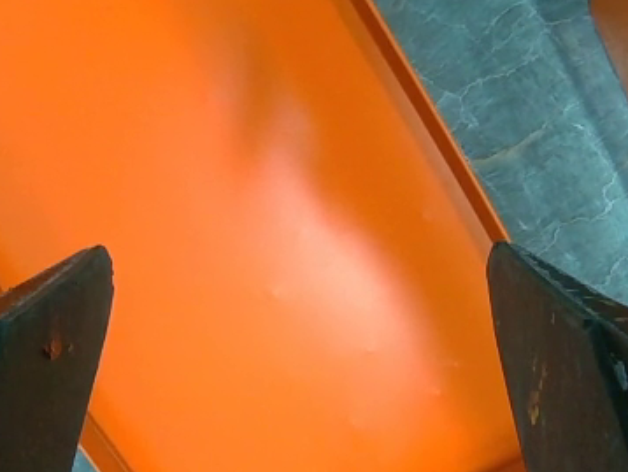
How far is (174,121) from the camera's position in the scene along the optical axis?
0.270 m

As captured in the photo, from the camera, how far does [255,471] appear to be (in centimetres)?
31.6

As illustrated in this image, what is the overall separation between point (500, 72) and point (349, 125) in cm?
6.0

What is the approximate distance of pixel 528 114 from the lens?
26.0cm

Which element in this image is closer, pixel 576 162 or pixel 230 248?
pixel 576 162

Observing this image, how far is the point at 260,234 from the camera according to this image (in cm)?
28.2

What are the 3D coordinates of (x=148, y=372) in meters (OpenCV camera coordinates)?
(-0.072, 0.059, 0.305)

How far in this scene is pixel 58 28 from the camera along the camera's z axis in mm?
262

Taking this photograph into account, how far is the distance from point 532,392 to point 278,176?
6.56 inches

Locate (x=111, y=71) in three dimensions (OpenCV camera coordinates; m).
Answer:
(-0.080, -0.065, 0.265)

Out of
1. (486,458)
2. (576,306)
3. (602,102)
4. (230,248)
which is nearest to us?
(576,306)

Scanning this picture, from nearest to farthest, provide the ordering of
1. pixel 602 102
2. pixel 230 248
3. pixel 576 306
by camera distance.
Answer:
1. pixel 576 306
2. pixel 602 102
3. pixel 230 248

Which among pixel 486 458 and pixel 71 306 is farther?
pixel 486 458

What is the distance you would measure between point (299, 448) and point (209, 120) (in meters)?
0.149

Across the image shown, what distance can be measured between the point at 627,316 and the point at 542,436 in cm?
2.8

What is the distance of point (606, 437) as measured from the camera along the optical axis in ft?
0.311

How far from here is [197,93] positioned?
10.47 inches

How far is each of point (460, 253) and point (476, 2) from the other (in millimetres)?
98

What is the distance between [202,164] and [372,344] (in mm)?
103

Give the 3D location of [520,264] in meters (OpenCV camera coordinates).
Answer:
(0.039, 0.005, 0.131)

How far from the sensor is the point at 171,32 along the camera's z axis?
259 mm

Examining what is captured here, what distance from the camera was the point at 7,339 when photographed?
9.9cm

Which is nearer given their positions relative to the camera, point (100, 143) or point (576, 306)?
point (576, 306)
